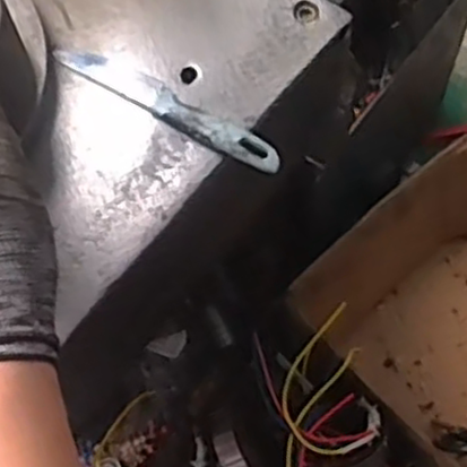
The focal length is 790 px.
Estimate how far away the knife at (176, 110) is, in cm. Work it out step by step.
Opposite edges: (59, 49), (279, 170)
Actual size across the view: about 17.5 cm
Size in the image = sqrt((279 - 59)^2 + (170 - 49)^2) = 251 px
Distance from the camera = focal length * actual size / size in the image = 790 * 17.5 / 251 = 55.1 cm
